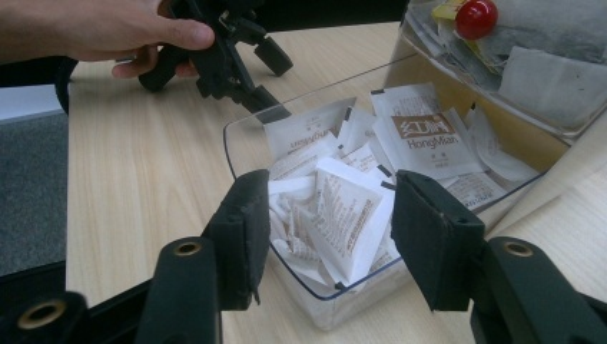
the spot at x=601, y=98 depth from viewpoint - 125 millimetres.
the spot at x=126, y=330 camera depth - 61 millimetres.
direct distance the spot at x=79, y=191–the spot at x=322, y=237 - 181 millimetres.
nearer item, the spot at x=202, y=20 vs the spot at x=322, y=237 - The spot at x=322, y=237.
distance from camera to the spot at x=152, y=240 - 198 millimetres.
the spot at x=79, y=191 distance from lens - 217 millimetres.
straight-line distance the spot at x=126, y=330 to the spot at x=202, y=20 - 228 millimetres.
